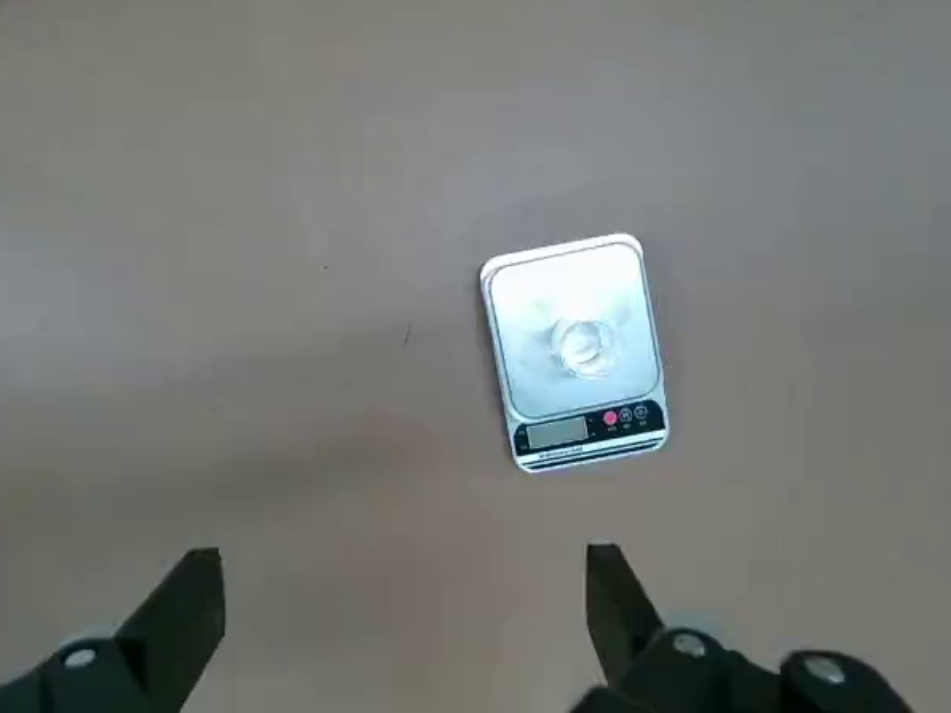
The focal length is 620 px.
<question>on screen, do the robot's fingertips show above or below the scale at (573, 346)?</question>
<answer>below</answer>
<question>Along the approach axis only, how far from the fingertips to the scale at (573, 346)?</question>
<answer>40.0 centimeters</answer>
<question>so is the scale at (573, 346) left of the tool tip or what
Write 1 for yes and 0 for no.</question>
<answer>0</answer>
